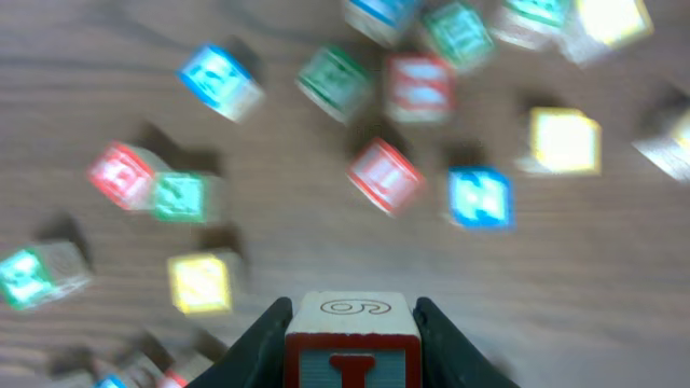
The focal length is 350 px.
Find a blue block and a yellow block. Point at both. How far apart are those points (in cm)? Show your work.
Blue block: pixel (480, 192), depth: about 20.2 cm
Yellow block: pixel (199, 279), depth: about 20.7 cm
Gap in the image plane: about 17.2 cm
Depth gap = 20.7 - 20.2 = 0.5 cm
Straight-line distance = sqrt(gap in the image plane^2 + depth gap^2) = sqrt(17.2^2 + 0.5^2) = 17.2 cm
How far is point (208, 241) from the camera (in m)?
0.239
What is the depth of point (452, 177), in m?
0.211
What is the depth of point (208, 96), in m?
0.210
